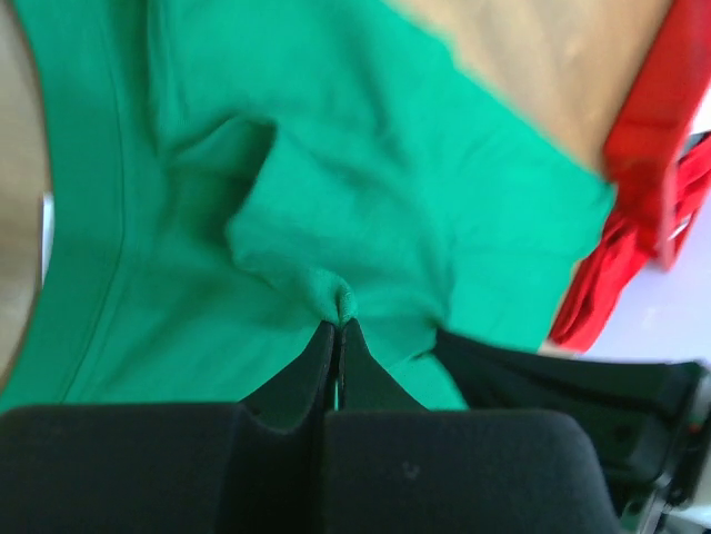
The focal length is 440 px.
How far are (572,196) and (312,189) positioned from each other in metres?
0.379

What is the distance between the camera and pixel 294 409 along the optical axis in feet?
0.243

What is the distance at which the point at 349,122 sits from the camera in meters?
0.213

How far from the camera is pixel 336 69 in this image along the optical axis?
0.648ft

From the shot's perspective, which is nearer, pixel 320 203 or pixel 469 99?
pixel 320 203

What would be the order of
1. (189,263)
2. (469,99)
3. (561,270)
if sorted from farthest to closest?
(561,270), (469,99), (189,263)

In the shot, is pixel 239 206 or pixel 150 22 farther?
pixel 239 206

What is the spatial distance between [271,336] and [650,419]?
16.7cm

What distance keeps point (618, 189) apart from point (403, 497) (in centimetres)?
64.8

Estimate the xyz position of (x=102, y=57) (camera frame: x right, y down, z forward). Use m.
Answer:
(-0.080, -0.067, 0.134)

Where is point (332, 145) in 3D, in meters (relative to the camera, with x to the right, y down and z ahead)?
(-0.012, -0.061, 0.210)

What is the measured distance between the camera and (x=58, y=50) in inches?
4.99

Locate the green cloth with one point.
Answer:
(339, 298)

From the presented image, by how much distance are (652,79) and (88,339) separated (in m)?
0.600

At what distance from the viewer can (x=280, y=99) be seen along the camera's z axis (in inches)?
7.28

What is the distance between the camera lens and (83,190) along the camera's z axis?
14.3 centimetres

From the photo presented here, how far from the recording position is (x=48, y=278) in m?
0.145

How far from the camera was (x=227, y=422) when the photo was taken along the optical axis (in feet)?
0.117
